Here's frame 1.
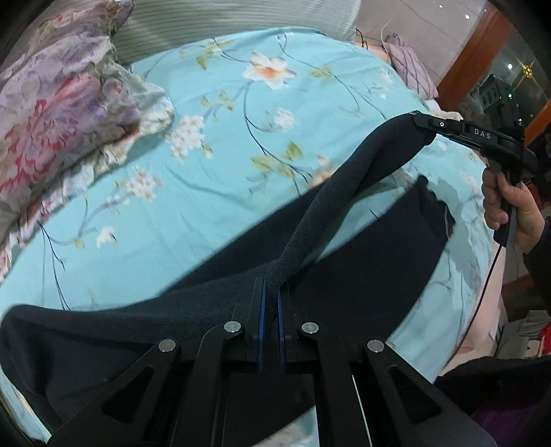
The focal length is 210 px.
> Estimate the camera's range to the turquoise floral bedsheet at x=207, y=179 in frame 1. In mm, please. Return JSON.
{"value_mm": 235}
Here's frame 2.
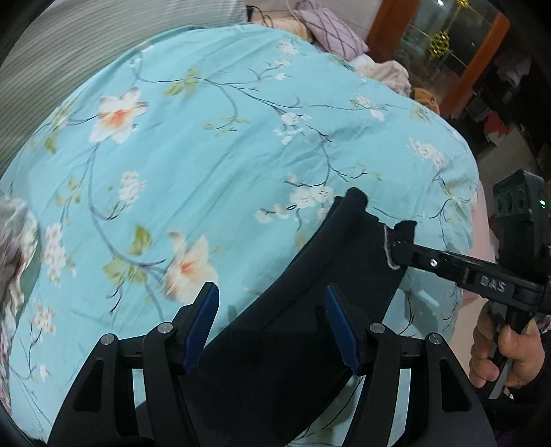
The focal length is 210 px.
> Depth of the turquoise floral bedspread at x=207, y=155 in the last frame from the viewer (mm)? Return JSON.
{"value_mm": 214}
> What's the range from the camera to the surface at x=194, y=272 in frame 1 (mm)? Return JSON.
{"value_mm": 190}
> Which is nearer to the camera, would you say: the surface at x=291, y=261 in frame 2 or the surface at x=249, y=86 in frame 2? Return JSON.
{"value": "surface at x=291, y=261 in frame 2"}
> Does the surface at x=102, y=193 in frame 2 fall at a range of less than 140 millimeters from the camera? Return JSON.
{"value": false}
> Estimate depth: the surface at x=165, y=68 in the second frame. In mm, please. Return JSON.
{"value_mm": 241}
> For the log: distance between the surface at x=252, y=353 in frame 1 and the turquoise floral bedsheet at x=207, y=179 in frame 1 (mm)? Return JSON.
{"value_mm": 209}
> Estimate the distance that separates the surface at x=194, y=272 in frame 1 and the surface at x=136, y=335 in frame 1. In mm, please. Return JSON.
{"value_mm": 83}
